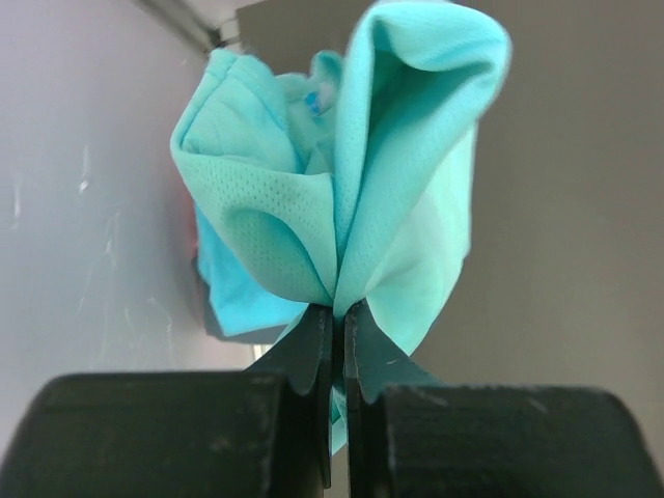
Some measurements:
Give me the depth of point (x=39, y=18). 11.8 in
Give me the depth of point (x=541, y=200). 16.7 in
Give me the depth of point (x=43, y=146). 11.3 in
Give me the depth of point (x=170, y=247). 16.2 in
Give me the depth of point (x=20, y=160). 10.6 in
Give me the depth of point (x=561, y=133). 16.5 in
